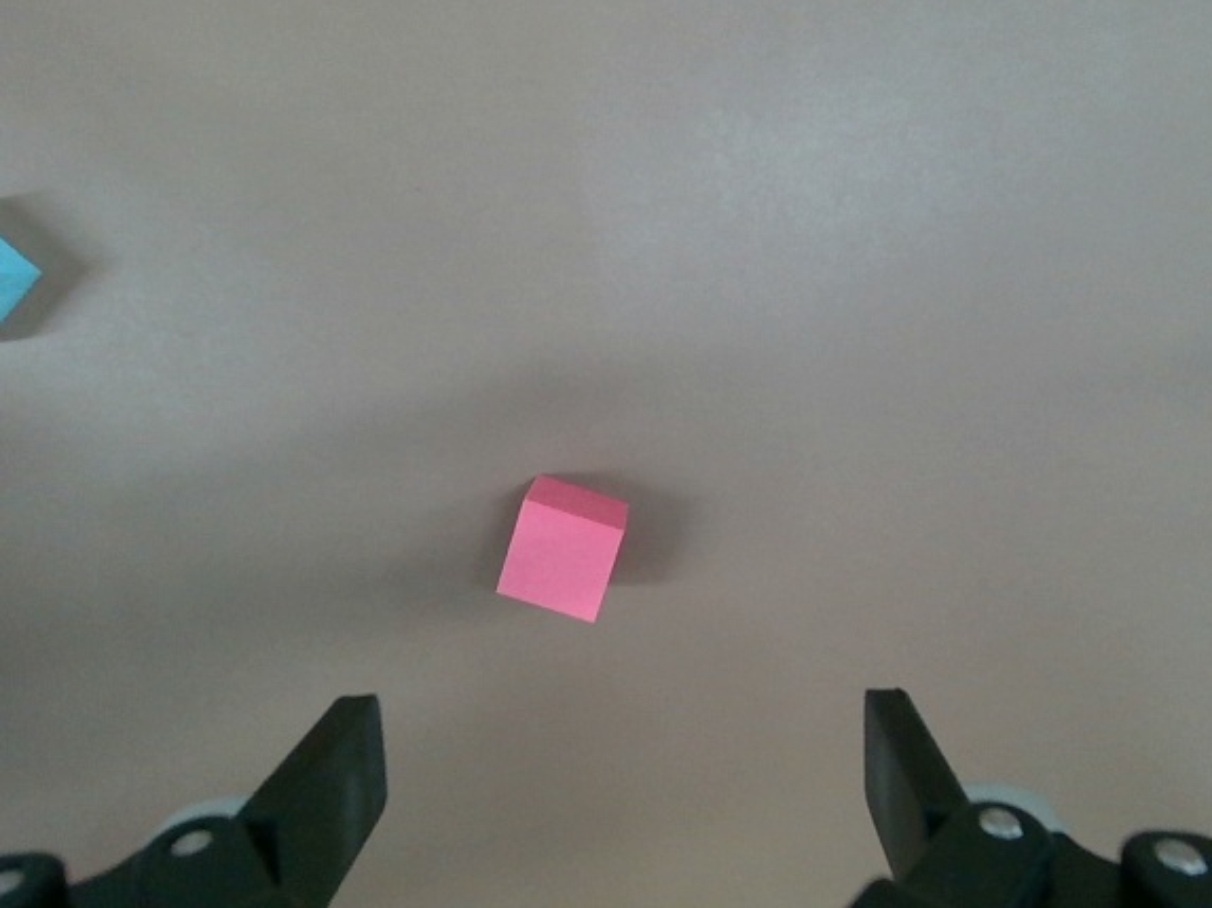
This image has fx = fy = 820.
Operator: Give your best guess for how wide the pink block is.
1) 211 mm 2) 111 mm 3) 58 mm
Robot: 3) 58 mm
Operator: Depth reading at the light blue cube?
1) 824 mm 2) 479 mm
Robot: 2) 479 mm
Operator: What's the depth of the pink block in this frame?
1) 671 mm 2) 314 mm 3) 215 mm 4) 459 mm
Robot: 4) 459 mm
